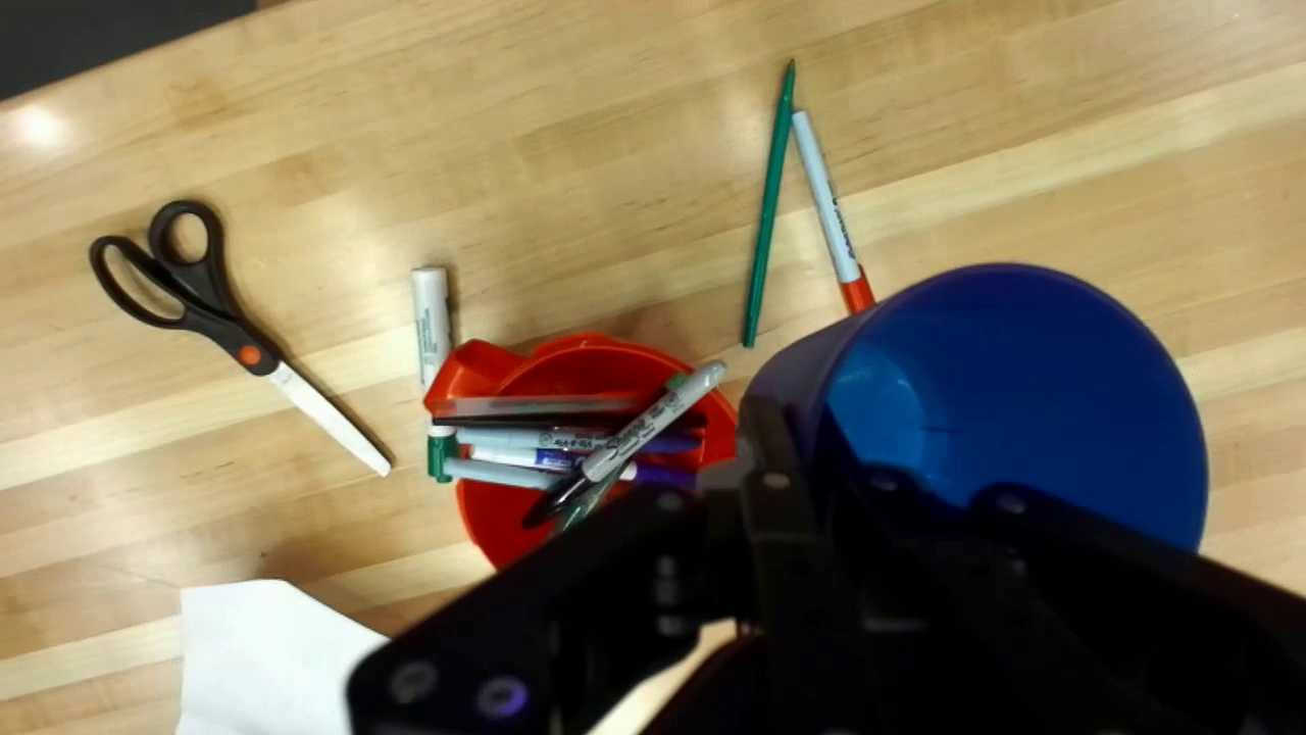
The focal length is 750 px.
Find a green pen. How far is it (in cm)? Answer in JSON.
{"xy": [771, 204], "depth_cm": 38.6}
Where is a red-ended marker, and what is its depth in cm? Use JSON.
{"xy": [830, 204], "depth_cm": 38.1}
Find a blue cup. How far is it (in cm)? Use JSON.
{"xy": [1032, 397], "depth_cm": 19.1}
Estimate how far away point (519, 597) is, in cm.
9.6
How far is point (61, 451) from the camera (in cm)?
44.6
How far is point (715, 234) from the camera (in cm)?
39.6
